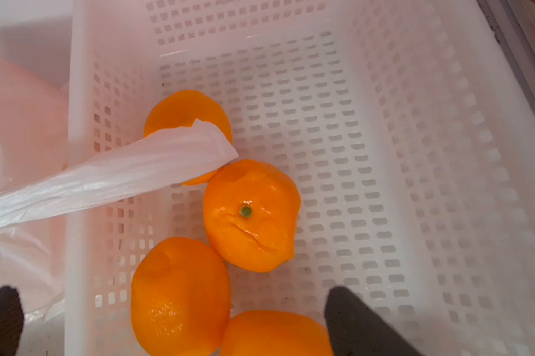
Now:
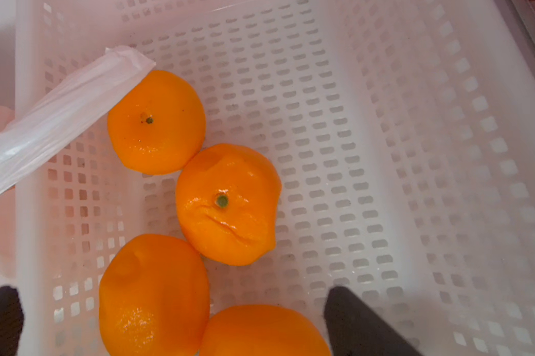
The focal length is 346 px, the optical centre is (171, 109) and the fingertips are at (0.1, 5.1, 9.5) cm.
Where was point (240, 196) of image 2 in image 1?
[263, 207]
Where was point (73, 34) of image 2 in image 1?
[117, 54]
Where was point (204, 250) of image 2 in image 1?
[228, 256]
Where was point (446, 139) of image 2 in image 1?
[455, 168]
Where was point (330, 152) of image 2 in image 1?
[347, 174]
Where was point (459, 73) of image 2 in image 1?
[467, 108]
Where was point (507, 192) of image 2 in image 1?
[510, 218]
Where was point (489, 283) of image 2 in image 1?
[494, 303]
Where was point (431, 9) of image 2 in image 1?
[443, 49]
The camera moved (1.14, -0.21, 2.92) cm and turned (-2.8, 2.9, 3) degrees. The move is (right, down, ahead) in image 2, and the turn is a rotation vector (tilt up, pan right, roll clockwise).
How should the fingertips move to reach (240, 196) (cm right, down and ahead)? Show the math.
Match in image 1: (263, 207)
Lens distortion: small, but non-square pixels can throw off triangulation
Estimated depth ≈ 22.1 cm
Right of the camera ≈ 4.5 cm
Down from the camera ≈ 5.2 cm
From the fingertips = (right, down, depth) - fingertips = (4.5, 5.2, 22.1) - (0.1, 5.1, 9.5) = (4.4, 0.1, 12.6) cm
Would closing now pinch that exact spot? no
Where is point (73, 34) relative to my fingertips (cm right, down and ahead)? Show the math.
Match in image 1: (117, 54)
Lens distortion: small
Without the rotation = (117, 54) rotated by (2.8, -2.9, -3) degrees = (95, 39)
Disparity in x = 95 - 73 = 22 px
Pixels from centre = 95 - 171 = -76 px
Depth = (focal length × move right - pixels from centre × move ahead) / disparity = (346 × 1.14 - (-76) × 2.92) / 22 = (394.44 - (-221.92)) / 22 = 616.36 / 22 = 28.0 cm
Right of the camera ≈ -7.9 cm
Down from the camera ≈ -5.6 cm
From the fingertips = (right, down, depth) - fingertips = (-7.9, -5.6, 28.0) - (0.1, 5.1, 9.5) = (-8.0, -10.7, 18.5) cm
Would closing now pinch that exact spot? no
